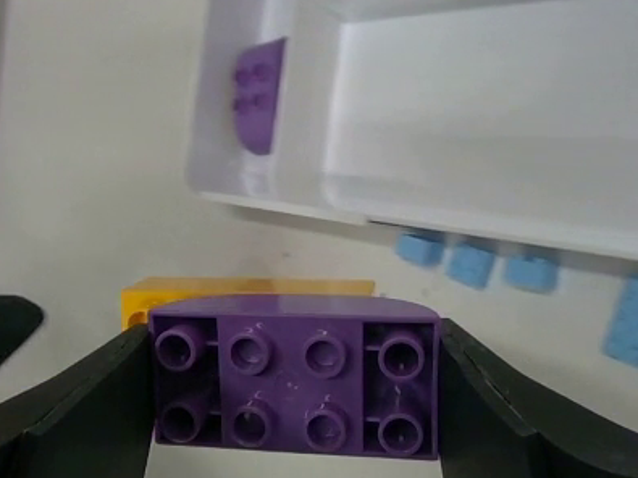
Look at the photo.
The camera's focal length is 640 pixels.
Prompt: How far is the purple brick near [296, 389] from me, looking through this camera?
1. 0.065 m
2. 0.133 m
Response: 2

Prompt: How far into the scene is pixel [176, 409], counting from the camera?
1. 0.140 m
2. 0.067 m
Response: 1

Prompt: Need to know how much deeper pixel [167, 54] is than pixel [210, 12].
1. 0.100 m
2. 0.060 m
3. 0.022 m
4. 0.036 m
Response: 1

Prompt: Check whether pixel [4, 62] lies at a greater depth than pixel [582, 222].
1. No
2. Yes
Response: 2

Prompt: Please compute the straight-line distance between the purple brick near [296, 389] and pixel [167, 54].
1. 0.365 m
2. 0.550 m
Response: 1

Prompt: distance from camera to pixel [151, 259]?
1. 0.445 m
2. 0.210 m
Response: 1

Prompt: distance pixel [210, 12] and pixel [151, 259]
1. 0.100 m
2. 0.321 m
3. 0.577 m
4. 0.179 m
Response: 4

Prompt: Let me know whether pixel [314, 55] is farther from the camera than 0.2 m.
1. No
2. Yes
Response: 2

